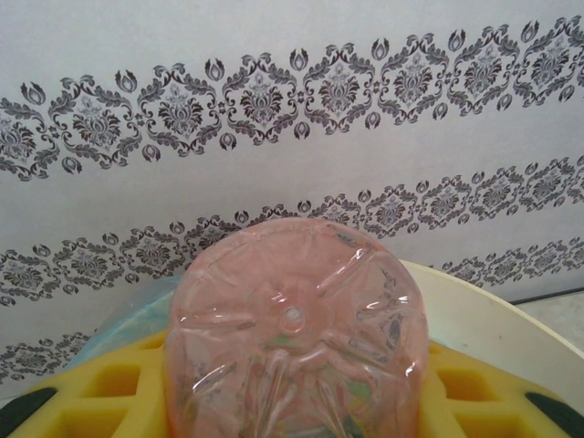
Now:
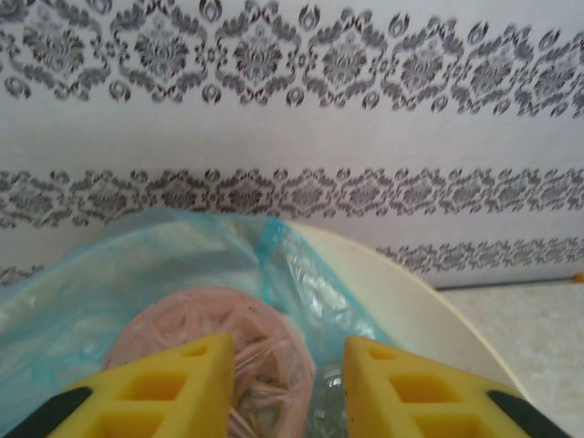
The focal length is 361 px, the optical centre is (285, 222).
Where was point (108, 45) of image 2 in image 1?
[137, 116]
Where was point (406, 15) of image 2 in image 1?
[385, 39]
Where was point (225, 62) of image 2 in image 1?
[235, 111]
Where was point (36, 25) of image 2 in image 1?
[81, 111]
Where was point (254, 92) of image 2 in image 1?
[264, 133]
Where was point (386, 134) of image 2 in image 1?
[396, 149]
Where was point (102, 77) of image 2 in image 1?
[136, 143]
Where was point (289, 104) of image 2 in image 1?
[298, 137]
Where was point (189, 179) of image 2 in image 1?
[221, 223]
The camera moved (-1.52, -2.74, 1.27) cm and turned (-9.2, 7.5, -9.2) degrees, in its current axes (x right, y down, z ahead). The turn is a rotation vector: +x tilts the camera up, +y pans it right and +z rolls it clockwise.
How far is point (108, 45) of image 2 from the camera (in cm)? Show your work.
Match in image 1: (137, 116)
Lens distortion: small
Corrected for the turn = (137, 116) rotated by (9.2, -7.5, 9.2) degrees = (92, 10)
Shift in y = 10 - 45 = -35 px
Pixels from centre = 10 - 222 = -212 px
Depth = (focal length × move down - pixels from centre × move ahead) / shift = (361 × (-2.74) - (-212) × 1.27) / (-35) = (-989.14 - (-269.24)) / (-35) = -719.9 / (-35) = 20.6 cm
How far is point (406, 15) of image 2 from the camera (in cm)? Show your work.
Match in image 1: (385, 39)
Lens distortion: small
Corrected for the turn = (385, 39) rotated by (9.2, -7.5, 9.2) degrees = (377, -16)
Shift in y = -16 - 15 = -31 px
Pixels from centre = -16 - 222 = -238 px
Depth = (focal length × move down - pixels from centre × move ahead) / shift = (361 × (-2.74) - (-238) × 1.27) / (-31) = (-989.14 - (-302.26)) / (-31) = -686.88 / (-31) = 22.2 cm
